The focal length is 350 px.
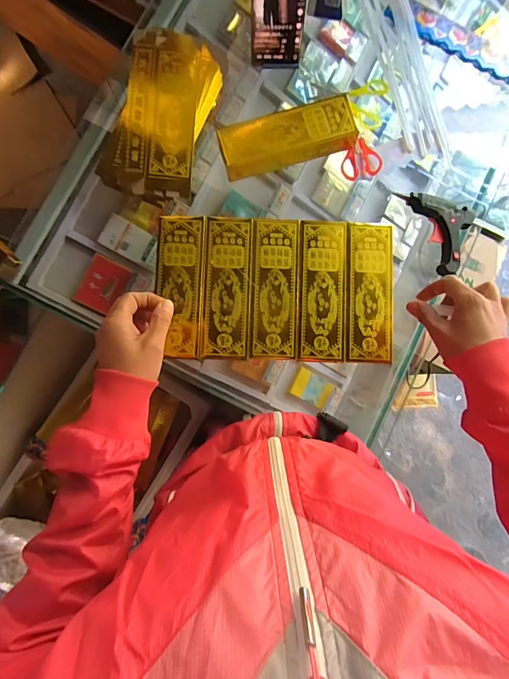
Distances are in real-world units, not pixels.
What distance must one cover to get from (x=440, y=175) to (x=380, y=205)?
0.16m

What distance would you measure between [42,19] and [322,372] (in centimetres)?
156.9

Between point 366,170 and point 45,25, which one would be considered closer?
point 366,170

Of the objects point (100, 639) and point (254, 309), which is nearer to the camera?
point (100, 639)

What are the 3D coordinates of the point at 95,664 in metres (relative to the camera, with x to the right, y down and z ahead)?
(-0.076, 0.156, 0.169)

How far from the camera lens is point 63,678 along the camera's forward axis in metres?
0.17

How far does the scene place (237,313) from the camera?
0.48 metres

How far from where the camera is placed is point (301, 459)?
29.1cm

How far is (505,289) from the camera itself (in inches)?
54.88

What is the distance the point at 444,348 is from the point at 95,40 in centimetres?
154.5

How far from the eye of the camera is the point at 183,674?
0.16 meters

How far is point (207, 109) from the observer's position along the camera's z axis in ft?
1.74

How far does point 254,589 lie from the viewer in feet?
0.61

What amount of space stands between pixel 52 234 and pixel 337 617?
23.23 inches

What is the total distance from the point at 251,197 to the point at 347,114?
0.639 feet

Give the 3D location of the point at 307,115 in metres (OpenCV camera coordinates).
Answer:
(0.076, -0.318, 0.501)

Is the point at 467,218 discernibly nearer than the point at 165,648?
No

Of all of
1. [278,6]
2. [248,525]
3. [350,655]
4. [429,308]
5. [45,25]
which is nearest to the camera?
[350,655]

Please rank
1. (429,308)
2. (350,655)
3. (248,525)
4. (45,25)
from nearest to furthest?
(350,655), (248,525), (429,308), (45,25)

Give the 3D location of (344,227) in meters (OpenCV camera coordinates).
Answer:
(0.126, -0.156, 0.491)

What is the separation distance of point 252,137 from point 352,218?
0.27 metres

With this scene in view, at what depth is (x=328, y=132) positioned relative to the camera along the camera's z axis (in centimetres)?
49.7

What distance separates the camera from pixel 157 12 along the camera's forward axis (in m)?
0.54
